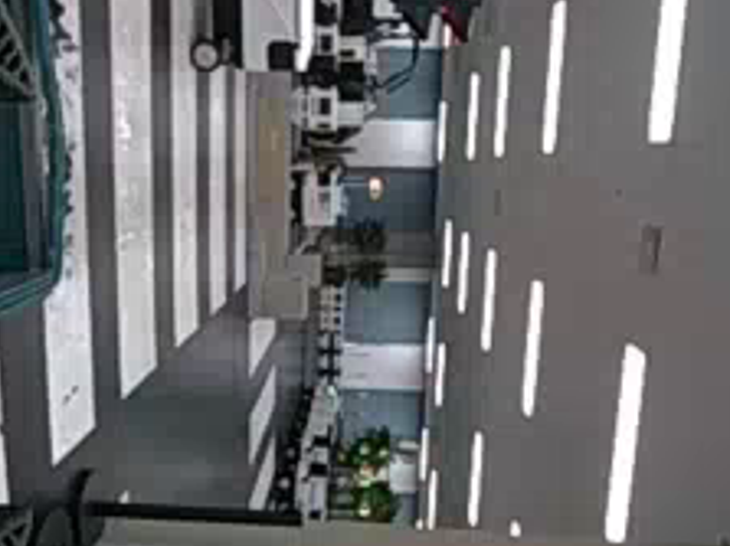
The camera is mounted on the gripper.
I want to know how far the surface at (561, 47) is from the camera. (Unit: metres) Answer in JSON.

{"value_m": 6.127}

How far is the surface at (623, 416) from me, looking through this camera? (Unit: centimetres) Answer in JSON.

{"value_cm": 429.7}

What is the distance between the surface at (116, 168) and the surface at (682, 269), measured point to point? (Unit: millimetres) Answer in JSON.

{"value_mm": 2793}

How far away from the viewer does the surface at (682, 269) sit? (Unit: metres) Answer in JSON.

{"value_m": 3.726}

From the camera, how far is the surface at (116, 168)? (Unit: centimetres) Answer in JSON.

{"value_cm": 300.2}

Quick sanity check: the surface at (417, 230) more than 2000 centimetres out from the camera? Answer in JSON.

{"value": false}

